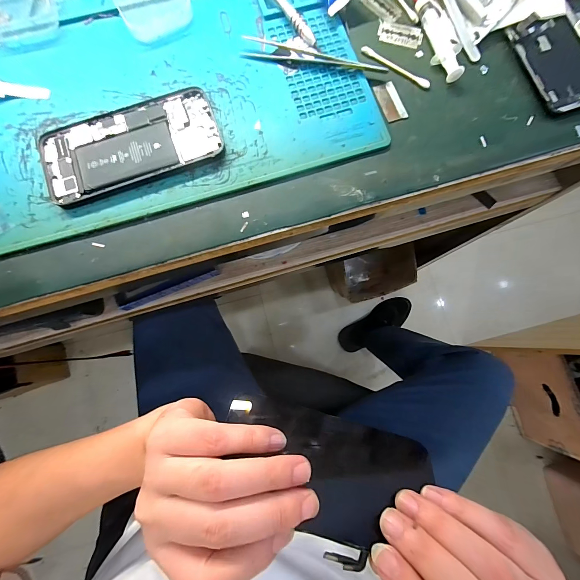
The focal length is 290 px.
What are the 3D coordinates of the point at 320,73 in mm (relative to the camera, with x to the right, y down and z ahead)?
(28, -199, 267)

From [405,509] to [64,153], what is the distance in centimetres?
36.0

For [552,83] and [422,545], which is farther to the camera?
[552,83]

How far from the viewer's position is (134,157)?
24.2cm

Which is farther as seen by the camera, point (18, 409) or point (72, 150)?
point (18, 409)

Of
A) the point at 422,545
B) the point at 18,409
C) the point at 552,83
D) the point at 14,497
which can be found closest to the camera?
the point at 422,545

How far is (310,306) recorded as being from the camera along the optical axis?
3.265 ft

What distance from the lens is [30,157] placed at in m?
0.248

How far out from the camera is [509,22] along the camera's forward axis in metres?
0.269

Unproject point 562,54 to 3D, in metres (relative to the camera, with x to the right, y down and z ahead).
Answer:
(0.250, -0.216, 0.267)

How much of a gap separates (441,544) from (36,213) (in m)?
0.358

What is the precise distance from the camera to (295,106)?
26.1 centimetres

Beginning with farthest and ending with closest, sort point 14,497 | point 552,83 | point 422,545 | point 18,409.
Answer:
1. point 18,409
2. point 552,83
3. point 14,497
4. point 422,545

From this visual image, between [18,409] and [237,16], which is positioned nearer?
[237,16]

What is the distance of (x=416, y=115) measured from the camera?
0.262 metres

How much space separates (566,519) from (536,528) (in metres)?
0.088

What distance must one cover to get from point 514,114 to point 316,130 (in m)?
0.179

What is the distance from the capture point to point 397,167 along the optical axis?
252mm

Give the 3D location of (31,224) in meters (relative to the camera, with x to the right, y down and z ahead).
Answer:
(-0.211, -0.054, 0.237)

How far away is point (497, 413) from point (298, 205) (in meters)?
0.484

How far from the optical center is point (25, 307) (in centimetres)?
24.0

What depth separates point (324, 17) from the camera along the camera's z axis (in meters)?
0.276

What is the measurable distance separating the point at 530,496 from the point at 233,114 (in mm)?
1259
